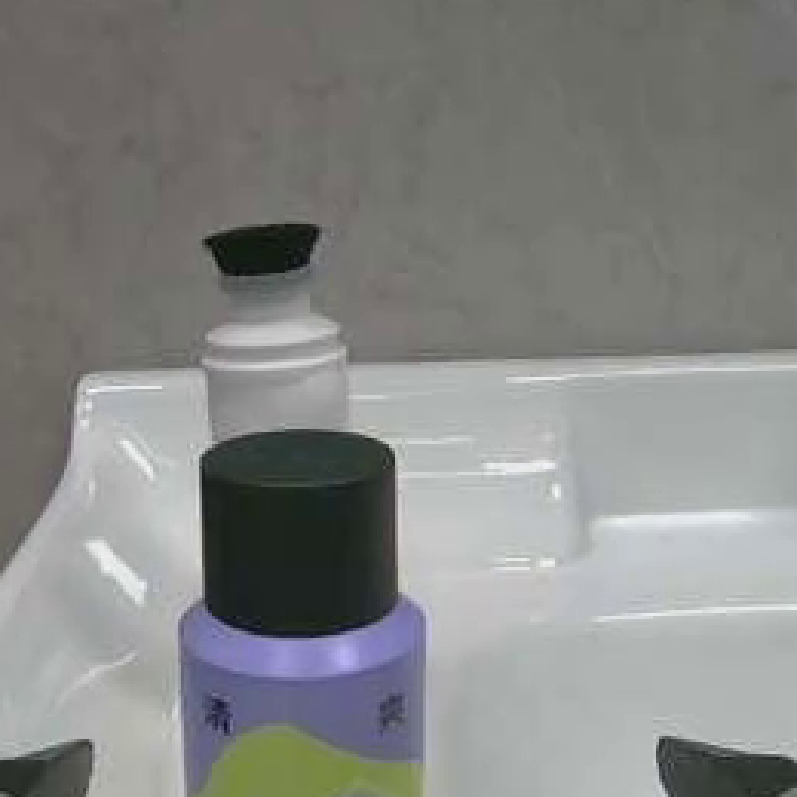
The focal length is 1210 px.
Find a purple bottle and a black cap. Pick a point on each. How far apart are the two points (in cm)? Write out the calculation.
Purple bottle: at (298, 639), depth ≈ 20.4 cm
Black cap: at (298, 501), depth ≈ 19.7 cm
Gap across the image ≈ 2.3 cm
Depth gap = 20.4 − 19.7 = 0.7 cm
Straight-line distance = √(gap across the image² + depth gap²) = √(2.3² + 0.7²) = 2.4 cm
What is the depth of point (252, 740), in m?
0.21
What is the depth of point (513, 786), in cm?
41.6
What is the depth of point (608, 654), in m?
0.45
